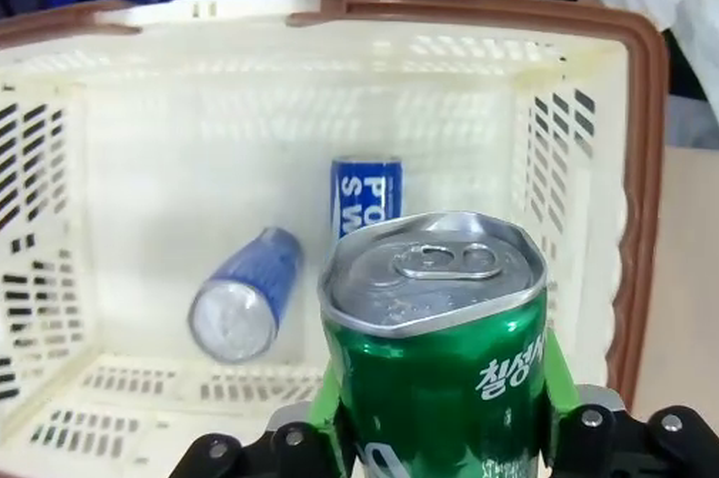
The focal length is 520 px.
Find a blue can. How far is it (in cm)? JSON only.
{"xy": [366, 198], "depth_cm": 35.2}
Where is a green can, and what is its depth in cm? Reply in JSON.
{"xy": [437, 380], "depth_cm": 10.3}
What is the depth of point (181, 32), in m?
0.207
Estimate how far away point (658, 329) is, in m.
0.445
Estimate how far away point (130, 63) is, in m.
0.287
